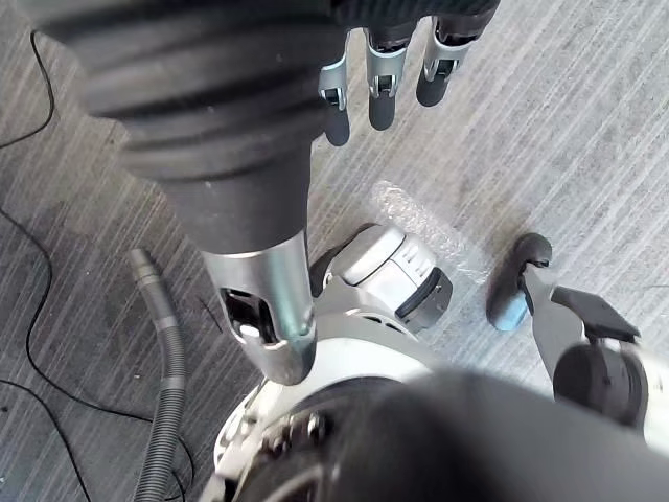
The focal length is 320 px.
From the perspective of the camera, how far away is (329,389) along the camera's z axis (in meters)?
0.146

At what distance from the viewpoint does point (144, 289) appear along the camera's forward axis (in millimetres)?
661

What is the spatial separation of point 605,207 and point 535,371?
349mm

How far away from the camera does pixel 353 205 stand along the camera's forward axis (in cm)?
61.5

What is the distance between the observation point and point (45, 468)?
0.699m

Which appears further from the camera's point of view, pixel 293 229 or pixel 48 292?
pixel 48 292

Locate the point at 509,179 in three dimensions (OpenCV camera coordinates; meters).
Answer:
(0.349, -0.161, 0.603)

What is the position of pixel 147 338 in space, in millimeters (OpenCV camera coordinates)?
(-379, 158, 670)

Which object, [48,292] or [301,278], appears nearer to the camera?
[301,278]

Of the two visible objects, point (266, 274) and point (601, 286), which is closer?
point (266, 274)

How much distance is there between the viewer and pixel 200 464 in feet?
2.240

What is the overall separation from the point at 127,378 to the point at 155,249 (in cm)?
28.5

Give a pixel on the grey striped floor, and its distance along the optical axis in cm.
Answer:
(585, 126), 59.0 cm

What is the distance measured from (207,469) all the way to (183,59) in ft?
2.724

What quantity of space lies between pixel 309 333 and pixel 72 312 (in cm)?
80.2

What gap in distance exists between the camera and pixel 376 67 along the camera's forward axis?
15.6 cm

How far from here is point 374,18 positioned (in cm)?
7.7

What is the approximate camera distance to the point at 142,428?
0.684 m
